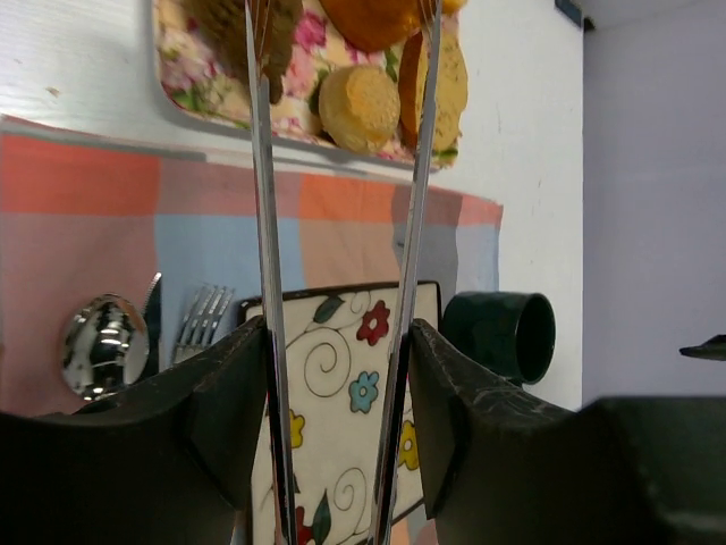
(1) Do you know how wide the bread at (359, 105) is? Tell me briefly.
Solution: The bread at (359, 105) is roughly 6.2 centimeters across.
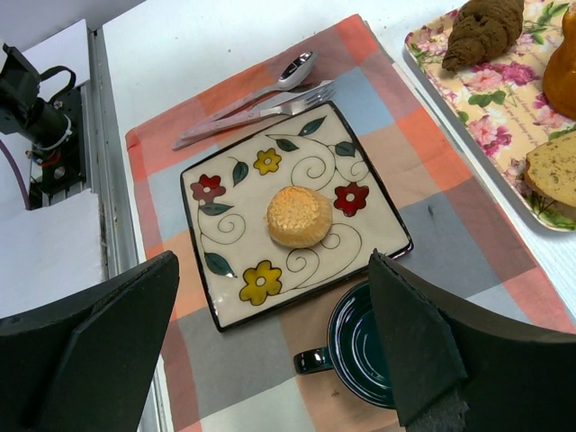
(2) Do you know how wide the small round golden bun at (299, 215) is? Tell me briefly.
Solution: The small round golden bun at (299, 215) is roughly 6.5 centimeters across.
